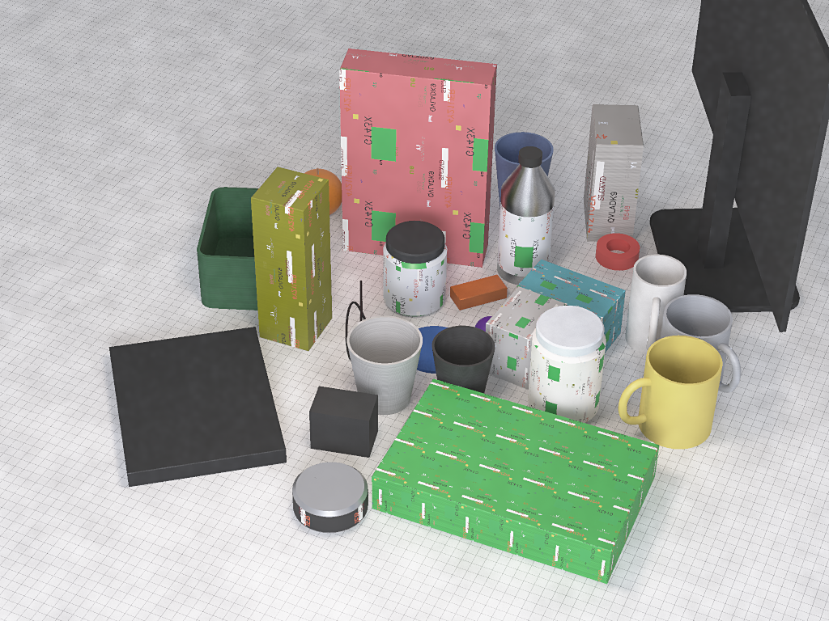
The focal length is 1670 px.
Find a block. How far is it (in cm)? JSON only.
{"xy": [343, 421], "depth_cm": 193.1}
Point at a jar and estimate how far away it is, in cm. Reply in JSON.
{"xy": [414, 268], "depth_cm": 210.3}
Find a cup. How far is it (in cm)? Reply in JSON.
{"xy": [385, 348], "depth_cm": 203.7}
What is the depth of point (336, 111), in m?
2.53
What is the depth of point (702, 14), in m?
2.32
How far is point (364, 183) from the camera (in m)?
2.19
